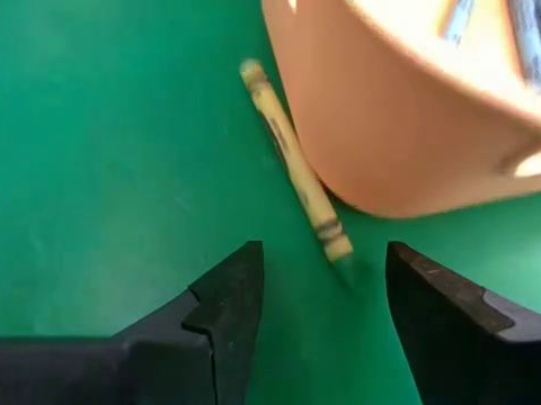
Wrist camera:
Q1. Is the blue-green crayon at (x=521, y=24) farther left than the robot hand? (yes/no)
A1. No

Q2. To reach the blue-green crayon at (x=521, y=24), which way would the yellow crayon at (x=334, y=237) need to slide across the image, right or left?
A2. Right

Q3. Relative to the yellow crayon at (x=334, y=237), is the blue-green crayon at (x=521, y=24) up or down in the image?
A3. Up

